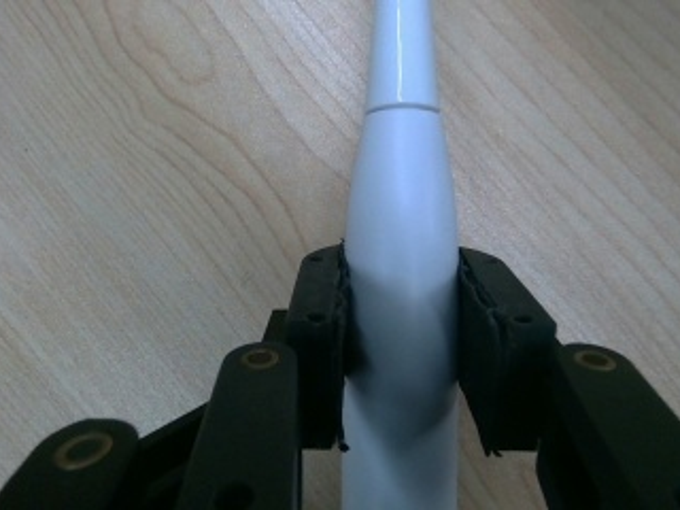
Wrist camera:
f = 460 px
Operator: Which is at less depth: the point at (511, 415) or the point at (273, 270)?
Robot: the point at (511, 415)
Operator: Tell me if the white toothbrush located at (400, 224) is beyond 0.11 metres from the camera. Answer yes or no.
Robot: no
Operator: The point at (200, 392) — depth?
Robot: approximately 0.115 metres
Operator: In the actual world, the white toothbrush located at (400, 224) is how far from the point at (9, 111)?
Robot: approximately 0.100 metres
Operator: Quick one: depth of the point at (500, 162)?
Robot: approximately 0.108 metres
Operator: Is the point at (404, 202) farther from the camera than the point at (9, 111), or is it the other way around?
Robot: the point at (9, 111)
